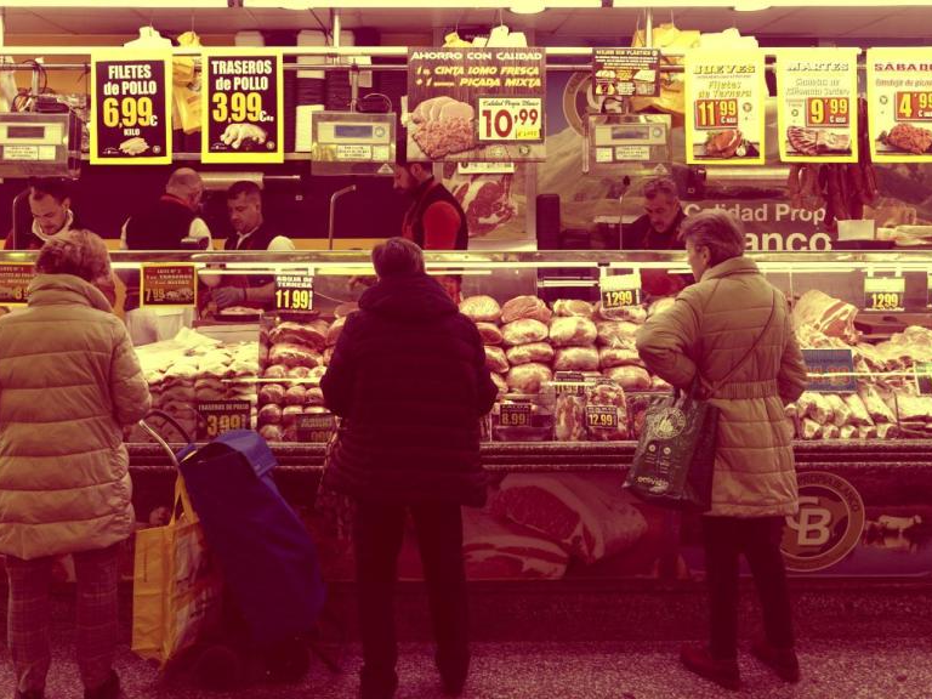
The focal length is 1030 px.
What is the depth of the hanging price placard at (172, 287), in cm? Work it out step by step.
Opposite edges: (141, 284), (197, 284)
Actual size: about 23.8 cm
Apparent size = 197 - 141 = 56 px
Depth = focal length * actual size / apparent size = 1030 * 23.8 / 56 = 437.8 cm
